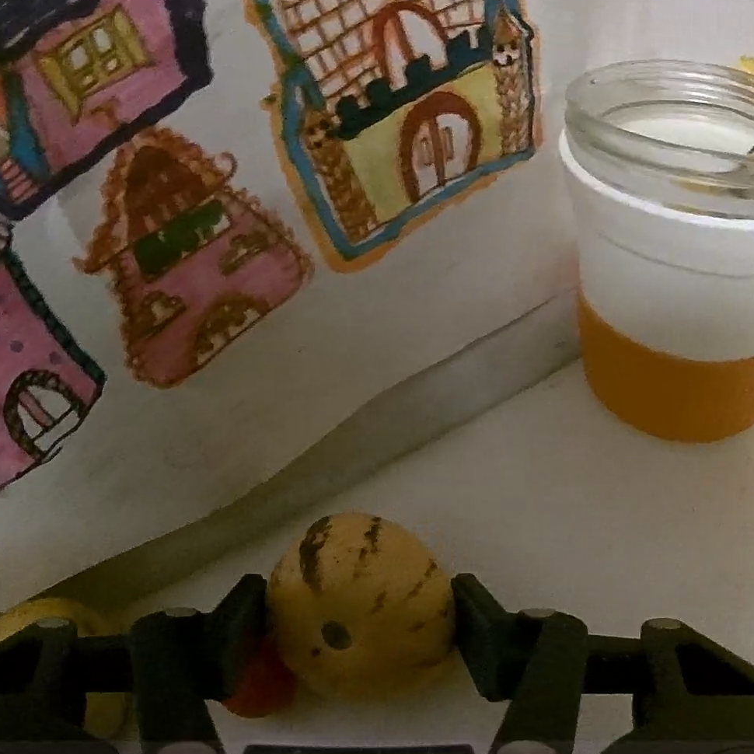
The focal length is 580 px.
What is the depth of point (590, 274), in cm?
15.8
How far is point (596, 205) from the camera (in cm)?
13.2
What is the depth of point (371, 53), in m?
0.114
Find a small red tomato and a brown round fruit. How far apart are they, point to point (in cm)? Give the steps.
Small red tomato: pixel (267, 687), depth ≈ 15.4 cm
Brown round fruit: pixel (361, 606), depth ≈ 11.5 cm
Difference across the image ≈ 4.4 cm
Depth difference = 15.4 - 11.5 = 3.9 cm
Distance = √(difference across the image² + depth difference²) = √(4.4² + 3.9²) = 5.9 cm
